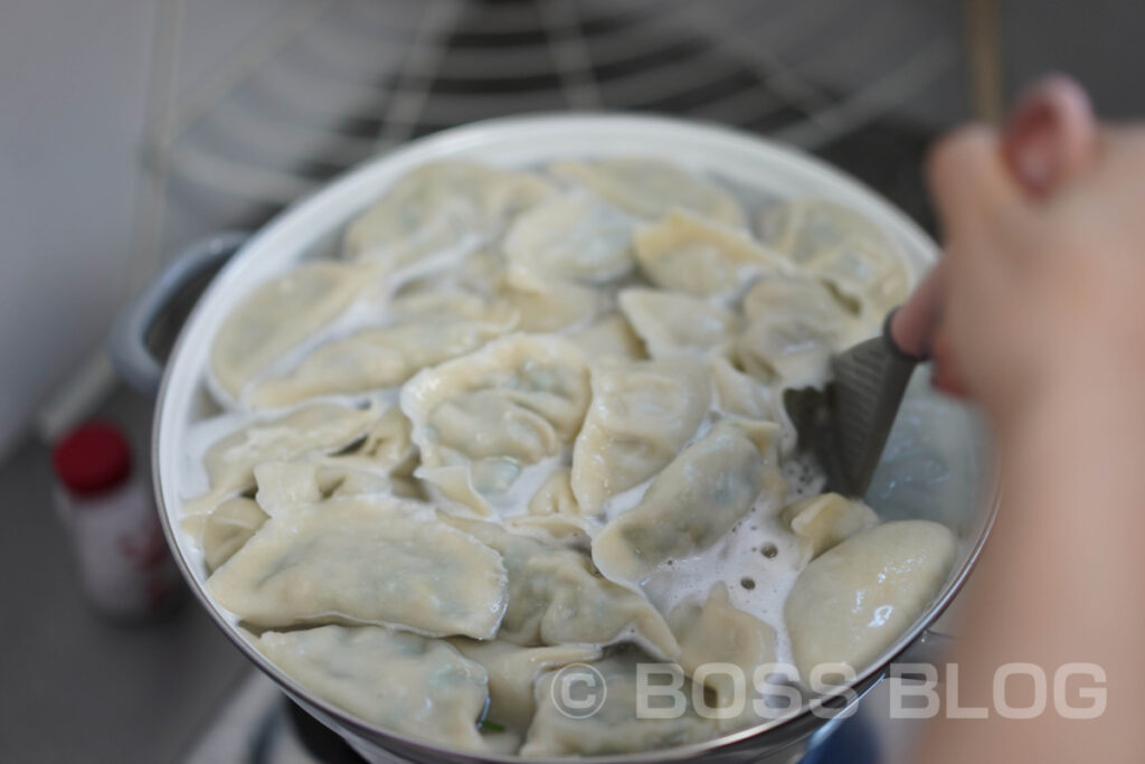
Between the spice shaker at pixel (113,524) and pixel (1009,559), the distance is 35 cm.
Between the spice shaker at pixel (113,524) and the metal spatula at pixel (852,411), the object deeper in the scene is the spice shaker.
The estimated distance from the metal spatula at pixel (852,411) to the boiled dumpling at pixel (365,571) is 15 cm.
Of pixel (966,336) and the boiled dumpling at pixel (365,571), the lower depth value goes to pixel (966,336).
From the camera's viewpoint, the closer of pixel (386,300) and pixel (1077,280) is pixel (1077,280).
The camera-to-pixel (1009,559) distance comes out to 26 cm.
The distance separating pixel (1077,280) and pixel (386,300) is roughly 27 cm.
